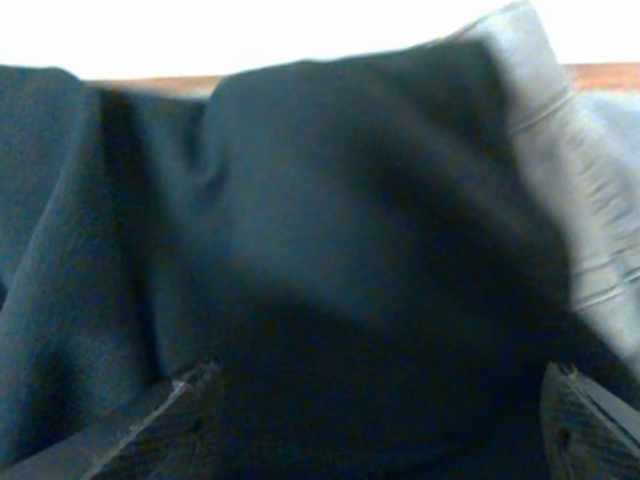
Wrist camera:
EE-frame delta to the black garment near column 291, row 228 (cm; positive means right and up and forward): (-2.3, 2.6, 2.9)
